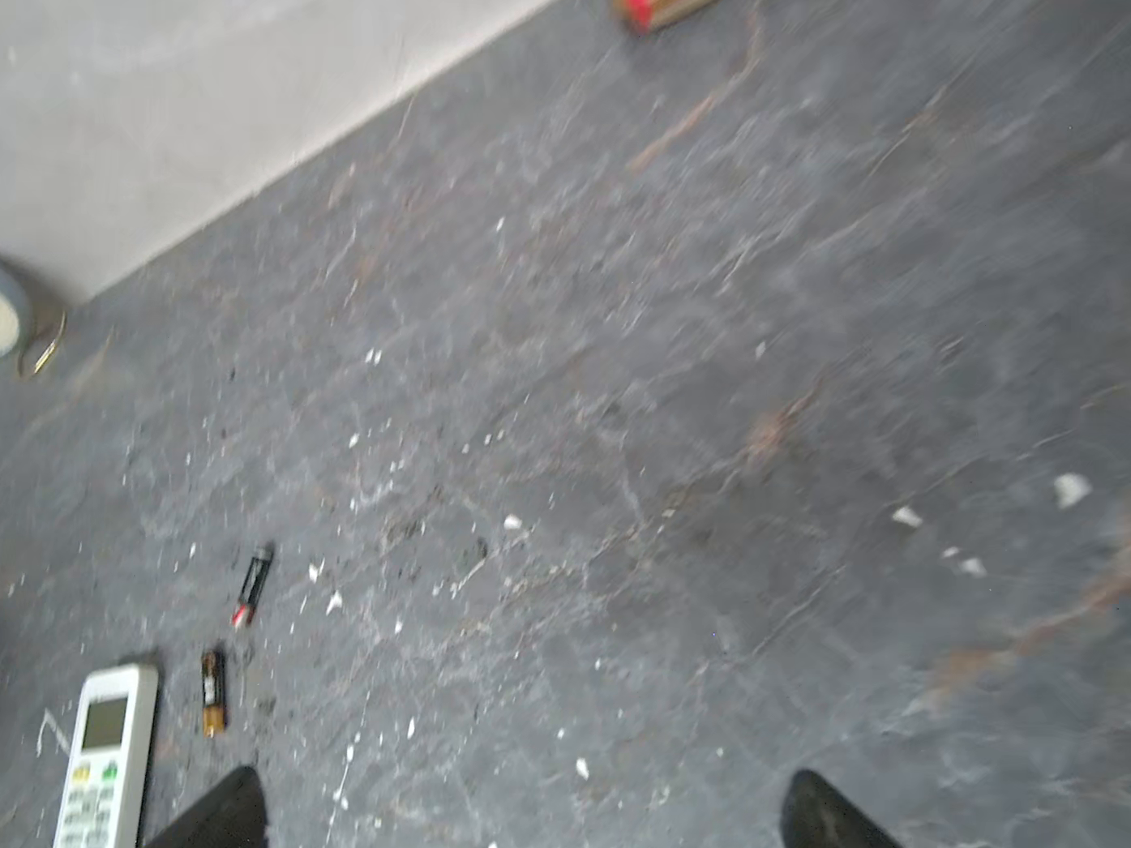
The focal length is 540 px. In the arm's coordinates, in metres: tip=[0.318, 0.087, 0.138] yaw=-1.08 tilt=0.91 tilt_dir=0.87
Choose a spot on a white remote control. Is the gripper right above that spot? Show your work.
White remote control: at (93, 843)
Where the gripper would land: (675, 741)
Offset right in the image ≈ -0.316 m
Offset up in the image ≈ -0.052 m
Image right, in the arm's axes = (cos(yaw), sin(yaw)) = (cos(-1.08), sin(-1.08)) = (0.471, -0.882)
Image up, in the arm's axes = (-sin(yaw), cos(yaw)) = (0.882, 0.471)
Move = offset right × image right + offset up × image up = -0.316 × (0.471, -0.882) + (-0.052) × (0.882, 0.471) = (-0.195, 0.254) m
Goal = tip + move = (0.318, 0.087) + (-0.195, 0.254) = (0.123, 0.341) m
Length of the move = √((-0.195)² + 0.254²) = 0.320 m
Lined up (within 0.02 m)? 0.320 ≥ 0.02, so no
